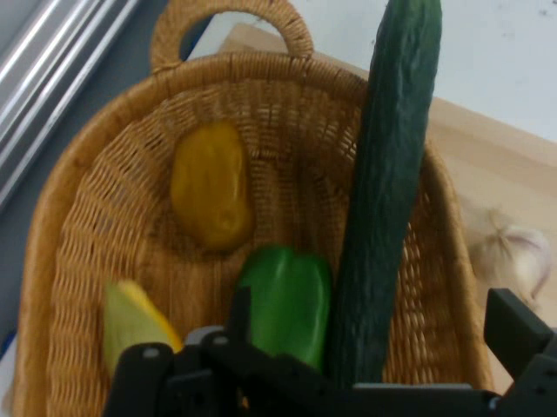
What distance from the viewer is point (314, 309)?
307 millimetres

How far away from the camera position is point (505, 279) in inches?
13.31

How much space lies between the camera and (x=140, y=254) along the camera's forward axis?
387 millimetres

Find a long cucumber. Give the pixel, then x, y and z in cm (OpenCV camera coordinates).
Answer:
(392, 174), at (6.3, -1.9, 29.5)

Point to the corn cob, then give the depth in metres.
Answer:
[135, 327], 0.323 metres

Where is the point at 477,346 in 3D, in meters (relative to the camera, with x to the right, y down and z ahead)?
(0.107, 0.075, 0.287)

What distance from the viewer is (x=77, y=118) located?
1.528 feet

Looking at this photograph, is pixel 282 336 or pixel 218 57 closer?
pixel 282 336

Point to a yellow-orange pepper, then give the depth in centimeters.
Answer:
[209, 187], 34.9 centimeters

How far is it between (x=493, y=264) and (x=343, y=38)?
0.748 ft

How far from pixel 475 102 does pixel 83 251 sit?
0.318 metres

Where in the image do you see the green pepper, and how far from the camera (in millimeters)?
(282, 305), 311 millimeters

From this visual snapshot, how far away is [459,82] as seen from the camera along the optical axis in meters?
0.430

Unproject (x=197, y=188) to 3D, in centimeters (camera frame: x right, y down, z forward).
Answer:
(-5.4, -1.3, 34.9)

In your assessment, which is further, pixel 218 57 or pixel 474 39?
pixel 474 39

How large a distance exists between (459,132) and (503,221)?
77mm

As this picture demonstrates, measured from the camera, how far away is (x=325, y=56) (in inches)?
17.53

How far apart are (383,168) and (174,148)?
14.9 centimetres

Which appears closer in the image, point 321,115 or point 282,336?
point 282,336

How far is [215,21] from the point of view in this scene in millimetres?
462

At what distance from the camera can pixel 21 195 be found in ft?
1.469

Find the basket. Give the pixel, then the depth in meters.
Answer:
[261, 64], 0.360 meters
